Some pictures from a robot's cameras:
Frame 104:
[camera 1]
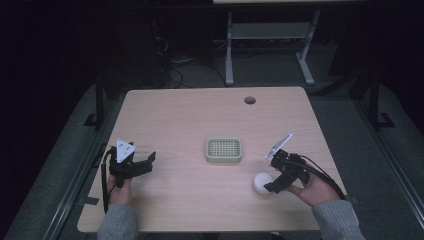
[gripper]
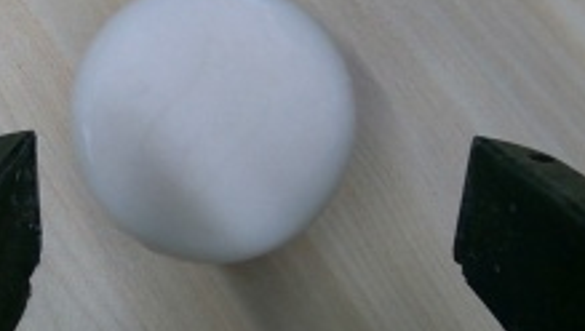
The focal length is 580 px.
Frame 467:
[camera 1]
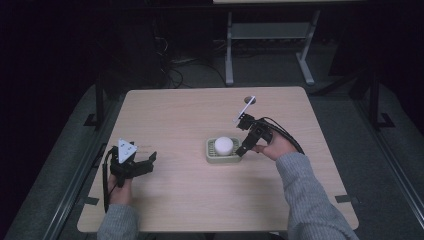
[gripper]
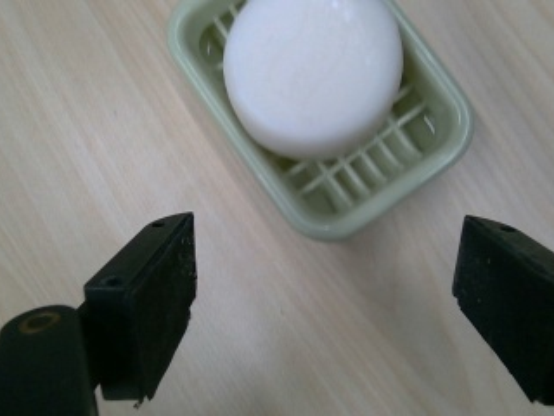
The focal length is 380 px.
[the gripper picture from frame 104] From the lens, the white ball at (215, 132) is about 4.9 inches away.
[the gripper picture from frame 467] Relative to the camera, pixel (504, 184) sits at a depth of 6.6 inches.
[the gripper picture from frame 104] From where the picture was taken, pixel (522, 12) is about 6.6 inches away.
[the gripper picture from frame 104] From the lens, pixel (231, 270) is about 6.3 inches away.
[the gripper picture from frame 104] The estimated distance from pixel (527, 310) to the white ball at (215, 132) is 2.6 inches.
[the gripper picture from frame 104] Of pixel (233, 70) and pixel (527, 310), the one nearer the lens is pixel (527, 310).
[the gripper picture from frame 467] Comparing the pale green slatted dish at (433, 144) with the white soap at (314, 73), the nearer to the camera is the white soap.
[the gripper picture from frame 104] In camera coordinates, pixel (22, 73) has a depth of 5.9 inches.
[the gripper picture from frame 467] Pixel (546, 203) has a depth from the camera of 6.5 inches.
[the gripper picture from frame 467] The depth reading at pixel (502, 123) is 6.6 inches.
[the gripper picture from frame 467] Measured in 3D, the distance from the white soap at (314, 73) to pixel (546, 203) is 4.8 inches.
